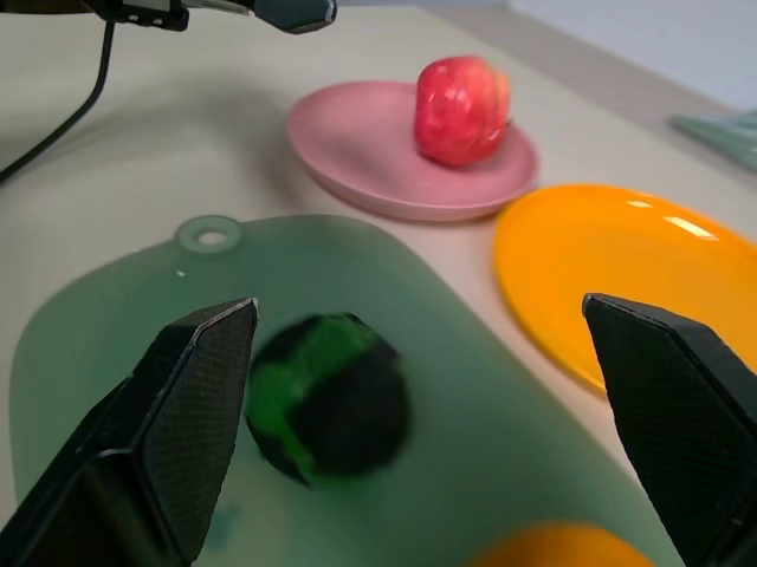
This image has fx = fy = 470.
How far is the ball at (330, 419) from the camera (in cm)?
17.6
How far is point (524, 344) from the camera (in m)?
0.255
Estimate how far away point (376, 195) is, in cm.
30.8
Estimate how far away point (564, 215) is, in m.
0.340
